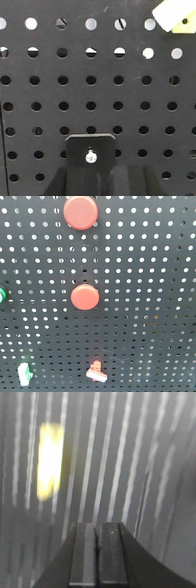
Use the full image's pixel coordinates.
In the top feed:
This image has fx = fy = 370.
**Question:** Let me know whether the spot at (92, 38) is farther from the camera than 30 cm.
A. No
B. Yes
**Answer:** A.

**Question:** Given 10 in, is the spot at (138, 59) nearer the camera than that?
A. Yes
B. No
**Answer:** A.

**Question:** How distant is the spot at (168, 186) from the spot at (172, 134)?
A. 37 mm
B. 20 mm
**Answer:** A.

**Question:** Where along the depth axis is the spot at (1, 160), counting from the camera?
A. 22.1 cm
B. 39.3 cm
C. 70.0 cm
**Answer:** A.

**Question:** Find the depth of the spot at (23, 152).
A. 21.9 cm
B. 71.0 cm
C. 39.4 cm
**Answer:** A.

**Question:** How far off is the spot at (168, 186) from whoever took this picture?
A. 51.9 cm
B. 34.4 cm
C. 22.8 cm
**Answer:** C.

